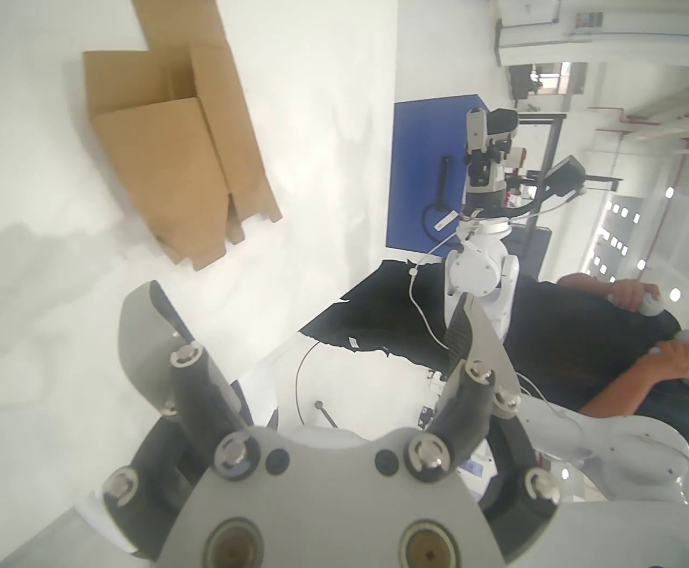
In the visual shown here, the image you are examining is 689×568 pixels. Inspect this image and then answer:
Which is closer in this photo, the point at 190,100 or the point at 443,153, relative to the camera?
the point at 190,100

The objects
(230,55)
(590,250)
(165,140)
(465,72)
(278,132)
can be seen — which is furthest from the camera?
(590,250)

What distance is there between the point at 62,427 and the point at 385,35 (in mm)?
711

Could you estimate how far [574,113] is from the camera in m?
4.84

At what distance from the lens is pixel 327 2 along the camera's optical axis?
321mm

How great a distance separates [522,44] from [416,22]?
12.976 ft

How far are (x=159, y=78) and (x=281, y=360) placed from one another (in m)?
1.53

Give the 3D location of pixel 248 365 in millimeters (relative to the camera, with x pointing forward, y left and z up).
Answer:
(357, 119, -113)

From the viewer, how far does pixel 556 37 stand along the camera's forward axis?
3758 mm

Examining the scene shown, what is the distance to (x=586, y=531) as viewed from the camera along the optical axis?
9.34 inches

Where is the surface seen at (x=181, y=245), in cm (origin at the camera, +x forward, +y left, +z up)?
(21.9, 13.2, 3.3)

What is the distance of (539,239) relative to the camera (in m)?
3.73

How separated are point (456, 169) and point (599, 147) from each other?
707.6cm

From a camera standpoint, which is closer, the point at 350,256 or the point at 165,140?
the point at 165,140

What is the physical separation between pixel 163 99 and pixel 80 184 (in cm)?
8.8

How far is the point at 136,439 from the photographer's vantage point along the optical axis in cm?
24.3

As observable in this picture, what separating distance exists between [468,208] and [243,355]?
0.39 meters

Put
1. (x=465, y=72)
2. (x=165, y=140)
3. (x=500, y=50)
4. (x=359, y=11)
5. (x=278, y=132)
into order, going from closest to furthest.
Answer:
(x=165, y=140) → (x=278, y=132) → (x=359, y=11) → (x=465, y=72) → (x=500, y=50)

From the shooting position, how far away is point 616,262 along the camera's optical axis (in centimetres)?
473.4

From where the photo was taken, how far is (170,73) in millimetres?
188

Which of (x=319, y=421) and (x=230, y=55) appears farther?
(x=319, y=421)

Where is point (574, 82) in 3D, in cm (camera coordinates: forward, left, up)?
(464.5, -482.1, 406.8)

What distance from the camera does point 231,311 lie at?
31.3 cm
